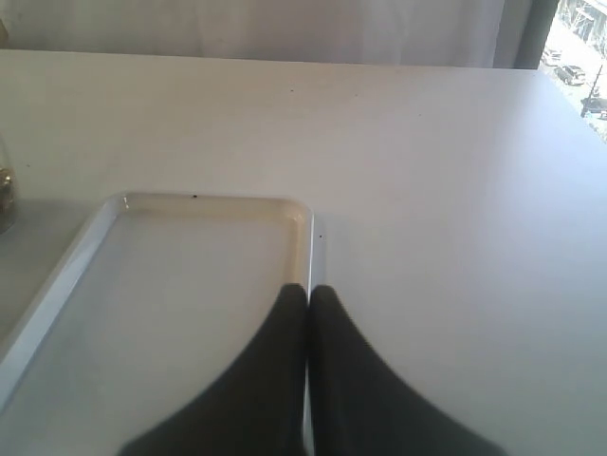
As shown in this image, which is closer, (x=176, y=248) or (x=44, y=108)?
(x=176, y=248)

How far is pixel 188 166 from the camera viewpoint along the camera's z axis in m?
0.482

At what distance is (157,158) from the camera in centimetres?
49.5

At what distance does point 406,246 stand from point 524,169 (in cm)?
18.8

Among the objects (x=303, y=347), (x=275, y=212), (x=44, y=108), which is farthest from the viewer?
(x=44, y=108)

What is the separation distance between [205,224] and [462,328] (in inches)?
8.70

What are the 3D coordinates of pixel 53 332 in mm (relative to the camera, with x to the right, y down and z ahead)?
(-164, 82, 312)

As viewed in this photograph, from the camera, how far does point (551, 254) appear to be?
14.91 inches

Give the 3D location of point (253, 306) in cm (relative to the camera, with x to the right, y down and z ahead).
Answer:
(-3.4, 6.9, 33.1)

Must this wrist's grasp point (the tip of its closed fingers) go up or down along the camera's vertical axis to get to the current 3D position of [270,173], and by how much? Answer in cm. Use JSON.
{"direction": "up", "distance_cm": 6.9}

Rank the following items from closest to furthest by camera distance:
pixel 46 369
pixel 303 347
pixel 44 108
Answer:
pixel 303 347 → pixel 46 369 → pixel 44 108

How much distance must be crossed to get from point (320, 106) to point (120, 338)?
0.395 meters

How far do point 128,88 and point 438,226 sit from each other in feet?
1.531

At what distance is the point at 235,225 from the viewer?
0.404 meters

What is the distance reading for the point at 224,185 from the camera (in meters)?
0.453

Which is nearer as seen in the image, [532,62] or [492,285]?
[492,285]

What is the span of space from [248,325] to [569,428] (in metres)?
0.198

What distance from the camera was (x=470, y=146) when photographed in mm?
522

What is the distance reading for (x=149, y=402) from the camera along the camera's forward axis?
273 mm

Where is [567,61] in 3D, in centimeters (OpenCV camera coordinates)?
(104.8, -58.0, 186.4)

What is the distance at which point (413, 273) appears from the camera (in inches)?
14.13

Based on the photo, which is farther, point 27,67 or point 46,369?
point 27,67

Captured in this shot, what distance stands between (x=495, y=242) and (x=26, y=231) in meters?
0.391

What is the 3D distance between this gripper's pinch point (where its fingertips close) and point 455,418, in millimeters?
188

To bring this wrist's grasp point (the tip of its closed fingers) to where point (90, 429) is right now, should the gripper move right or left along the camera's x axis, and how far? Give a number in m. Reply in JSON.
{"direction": "left", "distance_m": 0.118}

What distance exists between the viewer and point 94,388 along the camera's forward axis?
0.917ft

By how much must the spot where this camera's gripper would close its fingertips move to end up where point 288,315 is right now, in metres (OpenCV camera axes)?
(-0.004, -0.011, -0.022)
